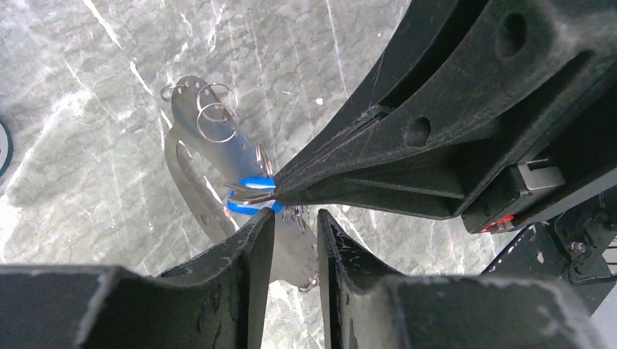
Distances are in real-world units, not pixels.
Operator: So how far is the point at (25,242) from the point at (586,157)?
Robot: 28.1 centimetres
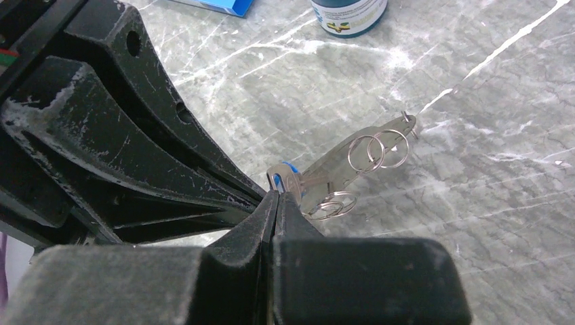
Operator: So how far is the point at (451,97) from the point at (233,217)?
Robot: 18.6 centimetres
